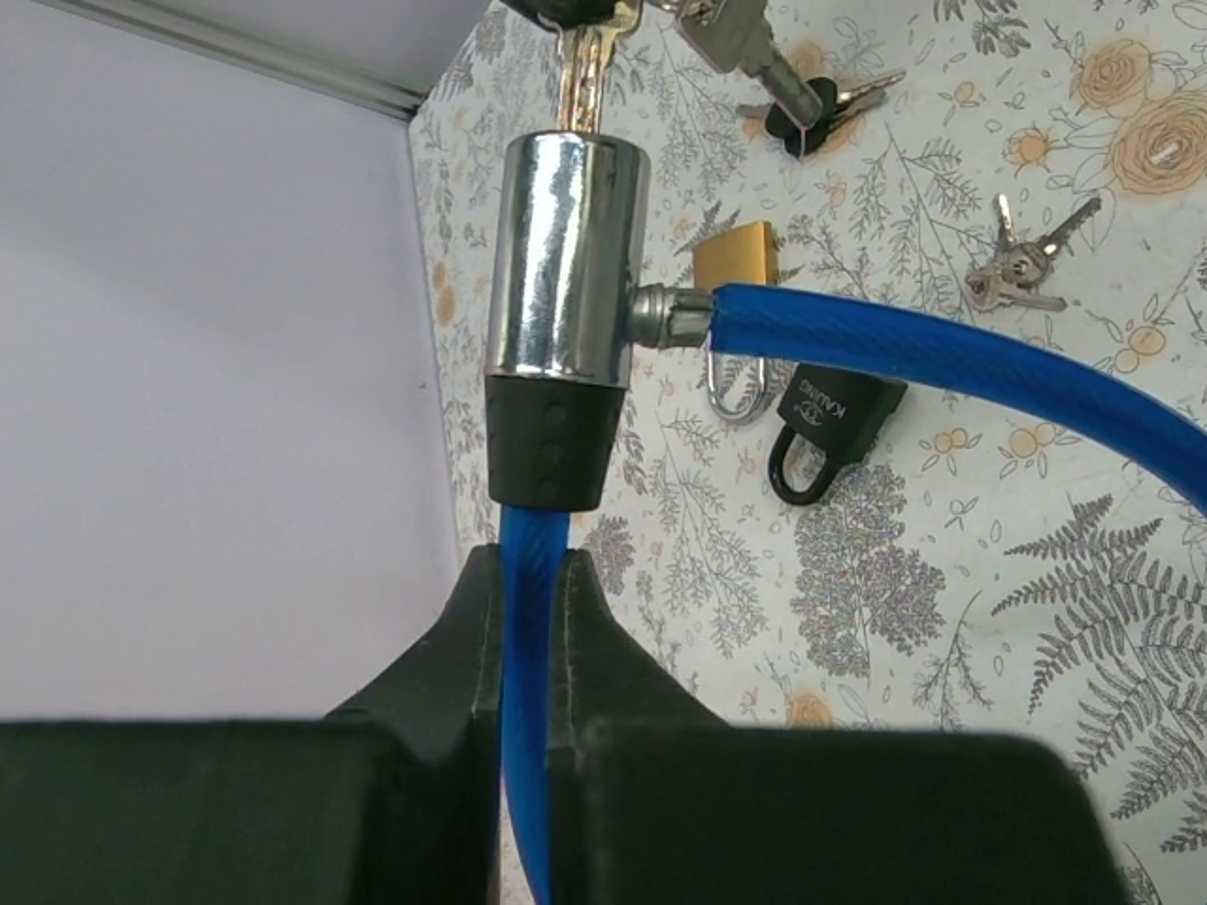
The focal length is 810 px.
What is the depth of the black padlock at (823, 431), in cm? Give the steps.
True span ≈ 5.2 cm
Edges: (777, 409), (867, 453)
Apparent span = √((867 − 777)² + (453 − 409)²) = 100 px
Distance from the camera = focal length × true span ÷ apparent span = 810 × 5.2 ÷ 100 = 42.1 cm
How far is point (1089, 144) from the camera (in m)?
0.341
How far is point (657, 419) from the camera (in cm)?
55.3
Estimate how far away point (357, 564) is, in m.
0.730
